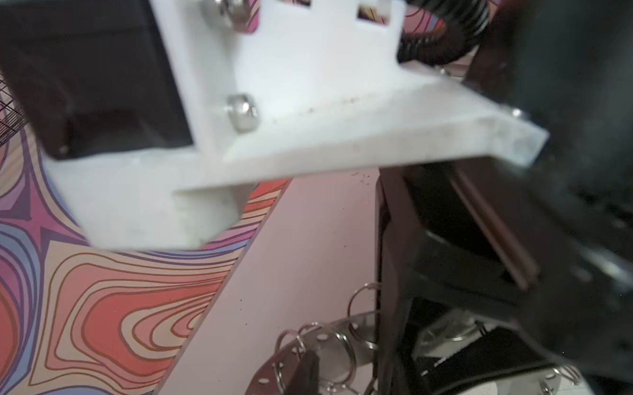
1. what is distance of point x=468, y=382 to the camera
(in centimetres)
9.8 cm
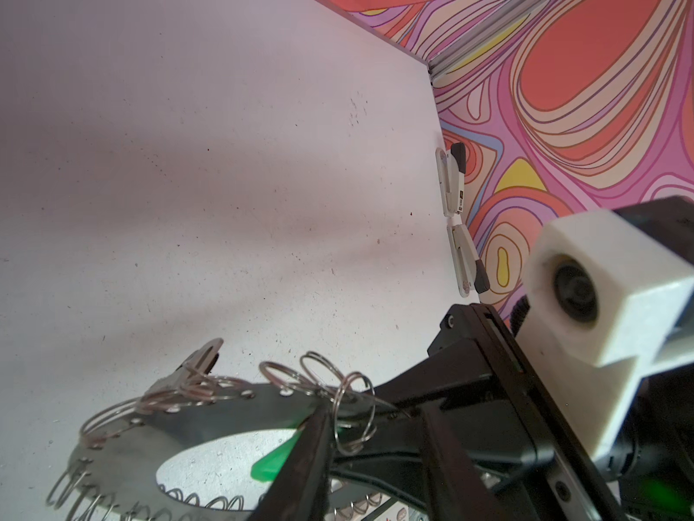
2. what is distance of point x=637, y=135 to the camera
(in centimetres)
48.3 cm
